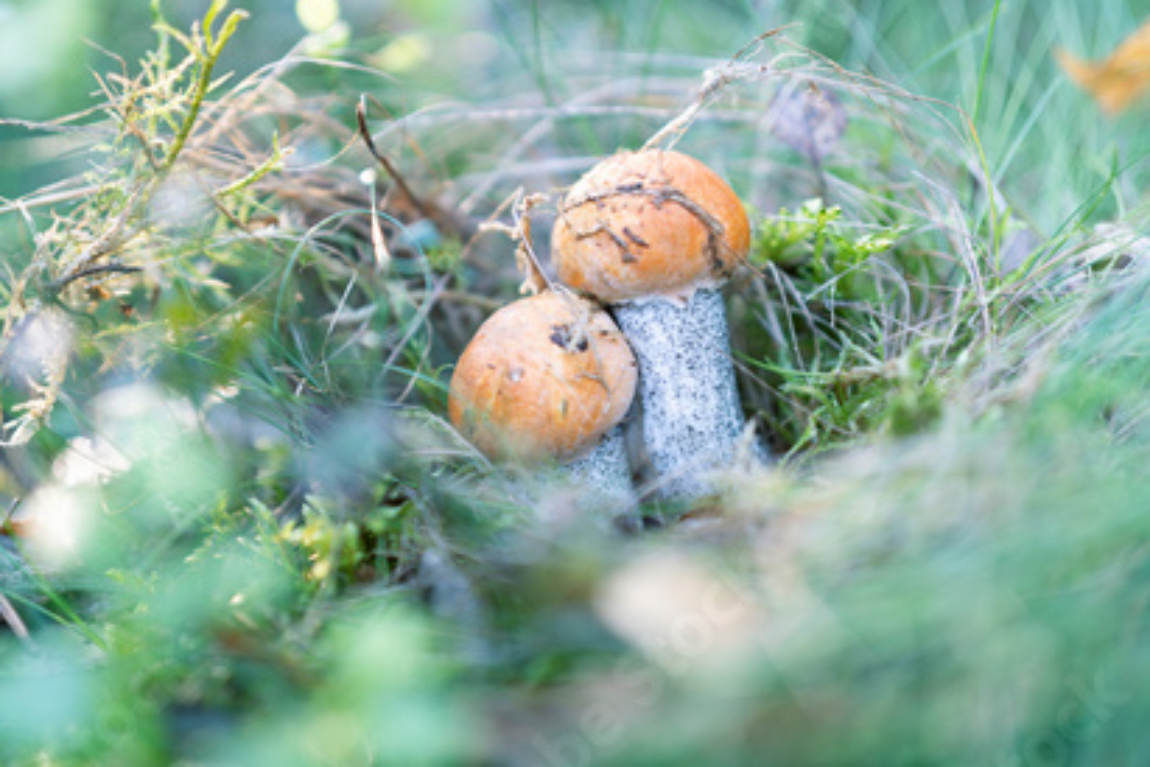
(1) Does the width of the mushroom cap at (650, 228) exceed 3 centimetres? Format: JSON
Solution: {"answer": true}
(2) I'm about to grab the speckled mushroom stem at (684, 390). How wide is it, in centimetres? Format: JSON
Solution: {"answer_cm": 2.5}
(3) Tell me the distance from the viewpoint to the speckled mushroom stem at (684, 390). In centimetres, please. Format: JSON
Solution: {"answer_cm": 27.7}
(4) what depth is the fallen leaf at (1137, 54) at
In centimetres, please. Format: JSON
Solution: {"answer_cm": 33.4}
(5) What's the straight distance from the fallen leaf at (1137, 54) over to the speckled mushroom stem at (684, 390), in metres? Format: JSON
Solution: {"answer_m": 0.190}
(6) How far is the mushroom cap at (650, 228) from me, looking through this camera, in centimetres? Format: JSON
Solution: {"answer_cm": 25.5}
